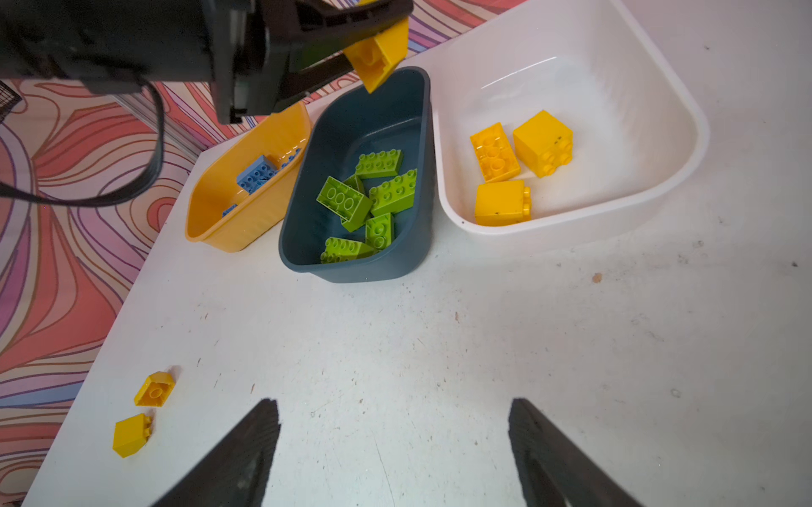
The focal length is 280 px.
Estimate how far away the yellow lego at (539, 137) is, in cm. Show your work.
True size: about 4.8 cm
Opposite edges: (528, 120), (559, 165)
Size in pixels = sqrt((559 - 528)^2 + (165 - 120)^2) = 55 px
Depth = focal length * true size / size in pixels = 280 * 4.8 / 55 = 24.4 cm
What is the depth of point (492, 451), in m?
0.200
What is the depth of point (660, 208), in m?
0.215
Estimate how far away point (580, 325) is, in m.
0.207
